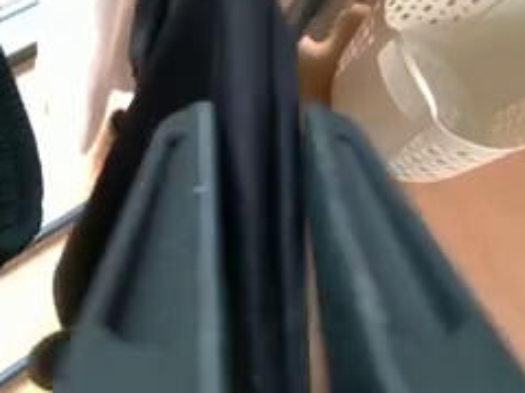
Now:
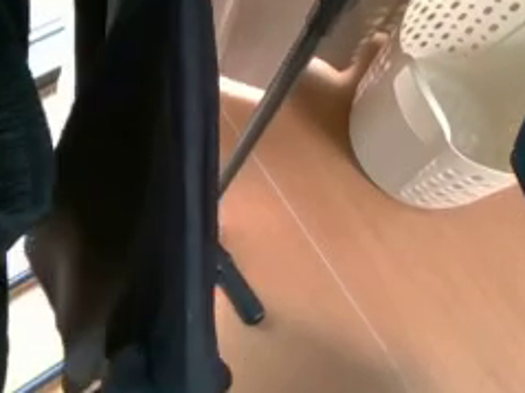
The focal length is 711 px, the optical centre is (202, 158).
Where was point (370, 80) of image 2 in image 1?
[352, 53]
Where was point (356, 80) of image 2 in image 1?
[337, 53]
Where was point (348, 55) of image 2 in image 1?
[327, 28]
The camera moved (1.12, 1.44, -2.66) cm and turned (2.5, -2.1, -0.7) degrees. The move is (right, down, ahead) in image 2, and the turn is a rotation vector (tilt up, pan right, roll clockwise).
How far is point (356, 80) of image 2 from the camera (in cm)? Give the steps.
In image 1: (337, 53)
Lens distortion: small
With the camera's turn undone = (337, 53) rotated by (-2.5, 2.1, 0.7) degrees = (364, 86)
Shift in x = 364 − 356 = 8 px, too small to triangulate
Depth ≈ 147.8 cm
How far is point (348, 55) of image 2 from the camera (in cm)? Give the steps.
In image 1: (327, 28)
Lens distortion: small
With the camera's turn undone = (327, 28) rotated by (-2.5, 2.1, 0.7) degrees = (354, 61)
Shift in x = 354 − 348 = 6 px, too small to triangulate
Depth ≈ 140.9 cm
